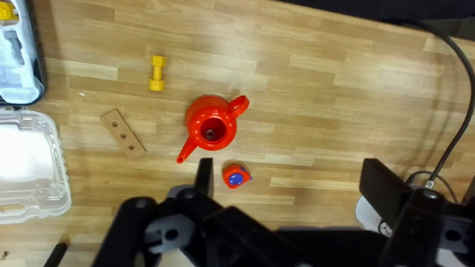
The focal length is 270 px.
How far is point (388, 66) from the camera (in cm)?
63.4
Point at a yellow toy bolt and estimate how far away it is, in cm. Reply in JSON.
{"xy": [159, 60], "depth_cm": 52.9}
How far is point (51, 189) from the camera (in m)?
0.61
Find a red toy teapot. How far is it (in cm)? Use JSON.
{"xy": [212, 113], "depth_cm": 52.7}
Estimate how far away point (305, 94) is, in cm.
62.6
